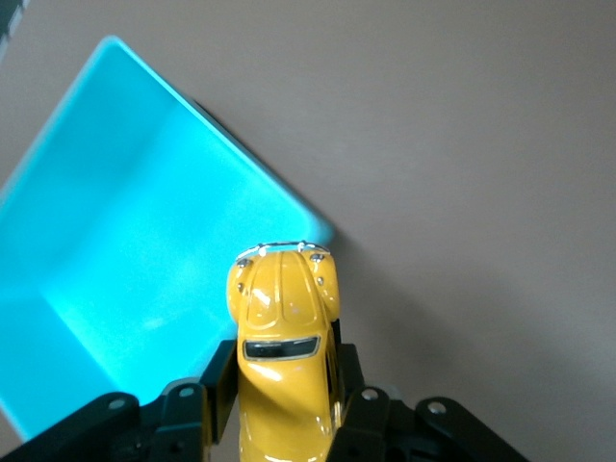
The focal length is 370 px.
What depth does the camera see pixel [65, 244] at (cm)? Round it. Approximately 42 cm.
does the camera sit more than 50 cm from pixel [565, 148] nope
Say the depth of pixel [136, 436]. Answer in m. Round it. 0.10 m or so.
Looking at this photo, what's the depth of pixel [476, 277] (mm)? Estimated at 325 mm.
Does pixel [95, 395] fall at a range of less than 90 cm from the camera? yep
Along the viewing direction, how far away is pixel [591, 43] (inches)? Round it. Estimated at 12 in.
